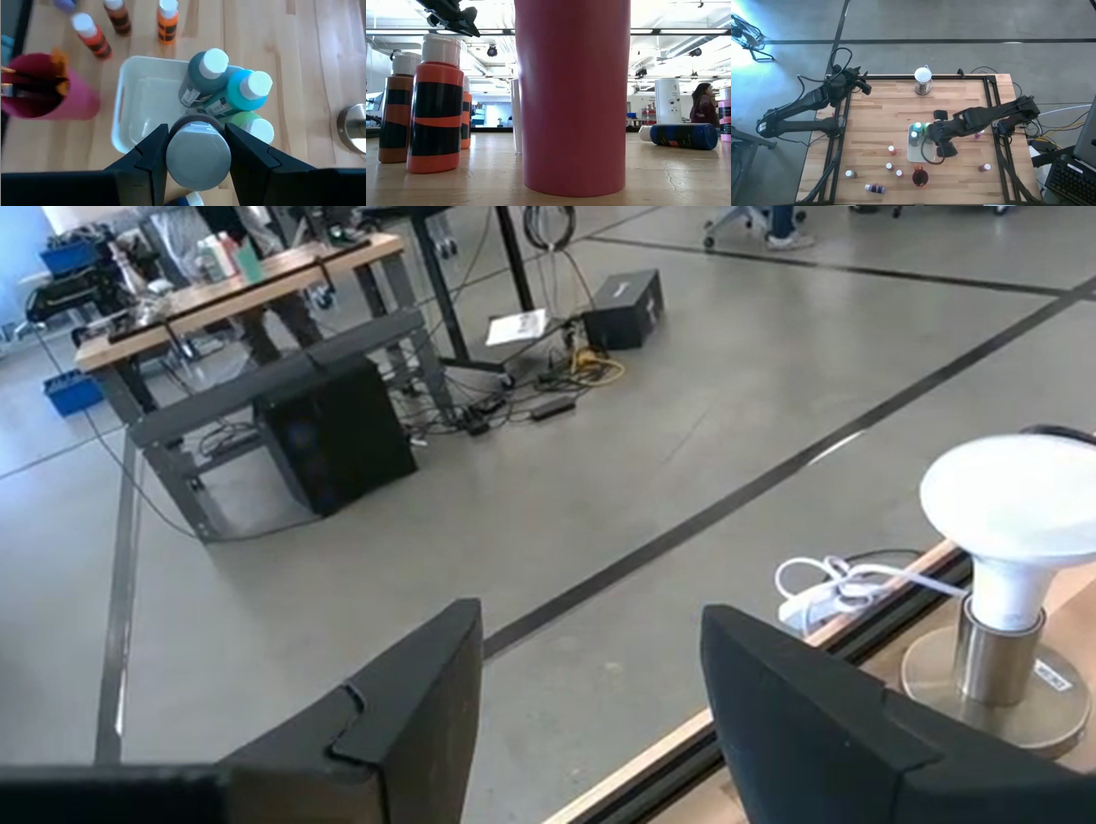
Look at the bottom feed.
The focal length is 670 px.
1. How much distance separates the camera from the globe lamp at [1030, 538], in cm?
approx. 31.2 cm
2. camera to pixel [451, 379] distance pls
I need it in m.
approx. 3.273 m
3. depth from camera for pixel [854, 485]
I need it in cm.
approx. 200.5 cm
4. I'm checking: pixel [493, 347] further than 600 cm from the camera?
no
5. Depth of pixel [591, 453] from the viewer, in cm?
approx. 252.3 cm
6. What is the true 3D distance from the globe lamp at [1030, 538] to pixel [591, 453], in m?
approx. 2.225 m
